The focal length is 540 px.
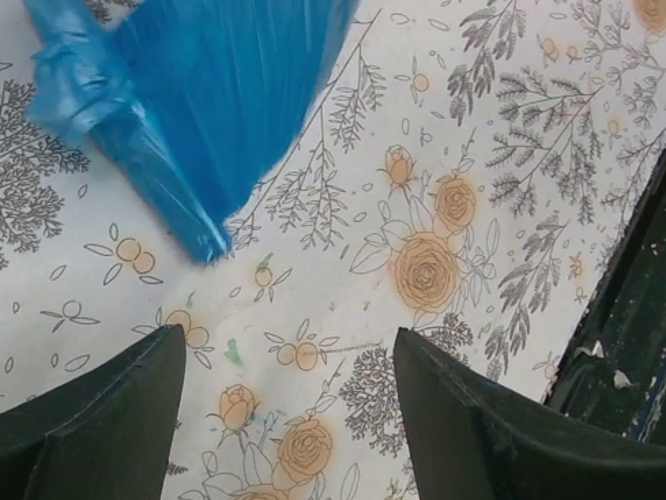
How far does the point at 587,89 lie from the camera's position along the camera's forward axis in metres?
0.343

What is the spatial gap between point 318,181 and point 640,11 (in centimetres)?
27.2

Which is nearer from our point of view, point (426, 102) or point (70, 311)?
point (70, 311)

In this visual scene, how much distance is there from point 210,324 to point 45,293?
0.066m

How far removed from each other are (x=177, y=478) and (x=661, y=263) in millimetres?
337

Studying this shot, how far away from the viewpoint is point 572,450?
0.069 m

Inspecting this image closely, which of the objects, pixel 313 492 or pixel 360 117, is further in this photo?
pixel 360 117

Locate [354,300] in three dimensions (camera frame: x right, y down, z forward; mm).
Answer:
(10, 24, 257)

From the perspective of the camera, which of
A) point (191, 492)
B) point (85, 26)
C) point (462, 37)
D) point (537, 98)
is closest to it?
point (85, 26)

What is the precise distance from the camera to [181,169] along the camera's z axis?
0.210 meters

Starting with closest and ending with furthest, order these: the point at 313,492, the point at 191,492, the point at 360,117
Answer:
the point at 191,492, the point at 313,492, the point at 360,117

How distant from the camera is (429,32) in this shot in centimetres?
28.8

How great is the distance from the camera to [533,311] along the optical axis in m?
0.311

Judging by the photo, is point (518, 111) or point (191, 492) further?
point (518, 111)

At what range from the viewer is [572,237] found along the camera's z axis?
329 mm

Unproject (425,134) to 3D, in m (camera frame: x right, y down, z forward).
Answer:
(0.047, -0.059, 0.282)

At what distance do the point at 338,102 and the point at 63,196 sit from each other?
131 mm

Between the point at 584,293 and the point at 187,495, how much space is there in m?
0.254

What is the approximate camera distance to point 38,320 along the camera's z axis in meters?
0.192

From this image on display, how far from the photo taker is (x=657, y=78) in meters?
0.376

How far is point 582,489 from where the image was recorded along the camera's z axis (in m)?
0.055

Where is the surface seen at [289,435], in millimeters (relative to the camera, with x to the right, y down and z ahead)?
(-20, 84, 237)

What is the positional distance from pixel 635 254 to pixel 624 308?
1.46 inches
